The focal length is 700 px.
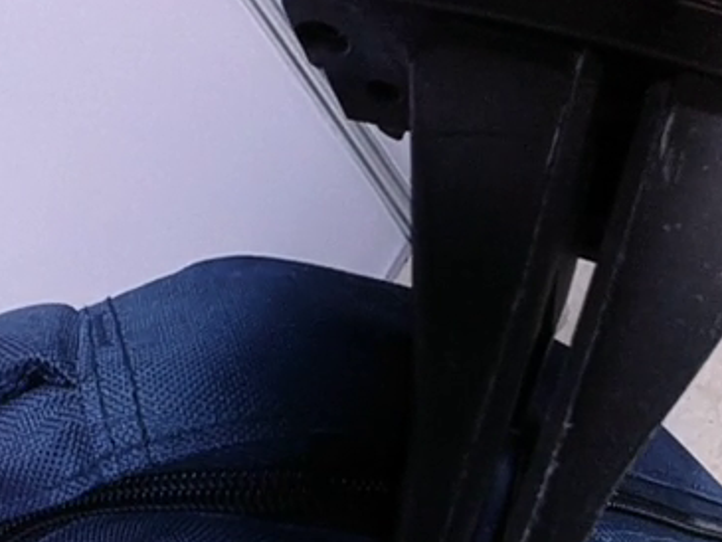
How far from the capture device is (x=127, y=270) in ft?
2.244

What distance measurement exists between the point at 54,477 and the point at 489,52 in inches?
3.25

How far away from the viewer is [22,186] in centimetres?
61.1

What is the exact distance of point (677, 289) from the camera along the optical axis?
0.067 metres

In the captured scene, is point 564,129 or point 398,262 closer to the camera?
point 564,129

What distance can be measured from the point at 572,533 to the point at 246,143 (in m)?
0.769

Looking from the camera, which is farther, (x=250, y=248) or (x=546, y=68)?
(x=250, y=248)

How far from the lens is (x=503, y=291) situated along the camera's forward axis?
7.4cm

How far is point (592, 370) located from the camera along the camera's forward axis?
6.9cm

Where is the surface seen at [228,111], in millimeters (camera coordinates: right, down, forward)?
(-154, -184, 789)

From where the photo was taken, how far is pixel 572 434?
7.0cm

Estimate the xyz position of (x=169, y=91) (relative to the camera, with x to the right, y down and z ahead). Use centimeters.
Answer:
(-21.1, -19.7, 73.5)

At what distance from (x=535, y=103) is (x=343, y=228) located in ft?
2.726

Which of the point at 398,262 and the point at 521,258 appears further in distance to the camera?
the point at 398,262

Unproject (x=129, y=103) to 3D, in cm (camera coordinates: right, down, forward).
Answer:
(-24.4, -17.7, 69.8)

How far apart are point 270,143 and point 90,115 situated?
0.762 feet

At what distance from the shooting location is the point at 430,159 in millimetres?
79

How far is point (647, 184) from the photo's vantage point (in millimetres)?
69

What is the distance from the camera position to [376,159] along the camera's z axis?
93.5 cm

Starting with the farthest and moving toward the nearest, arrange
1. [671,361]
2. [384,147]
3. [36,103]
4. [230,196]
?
[384,147] → [230,196] → [36,103] → [671,361]

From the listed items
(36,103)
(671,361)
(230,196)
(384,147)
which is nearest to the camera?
(671,361)
